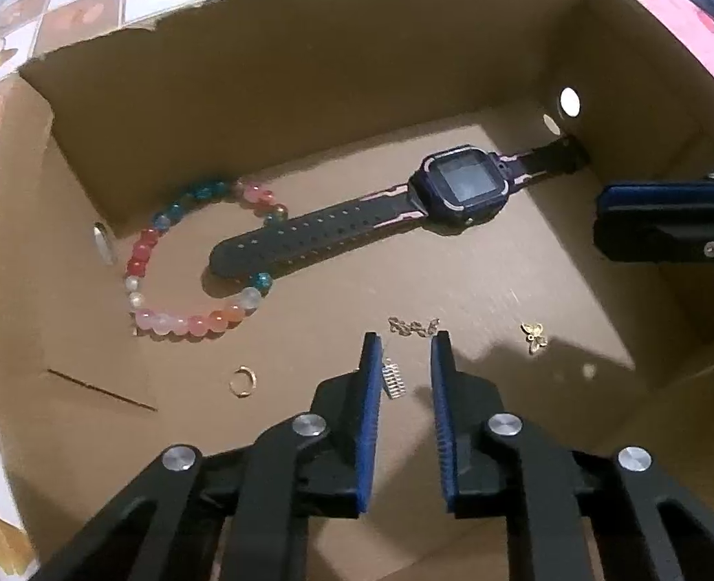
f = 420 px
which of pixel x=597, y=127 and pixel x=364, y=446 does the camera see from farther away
Pixel x=597, y=127, it's more distant.

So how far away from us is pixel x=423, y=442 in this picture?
Looks like 0.18 metres.

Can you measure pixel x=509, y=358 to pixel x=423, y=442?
Around 0.06 metres, point to point.

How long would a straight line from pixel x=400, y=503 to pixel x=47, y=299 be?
About 0.16 metres, straight-line.

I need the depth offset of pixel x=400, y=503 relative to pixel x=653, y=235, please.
My estimate is 0.06 metres.

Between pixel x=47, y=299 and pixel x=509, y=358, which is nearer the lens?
Pixel x=47, y=299, I think.

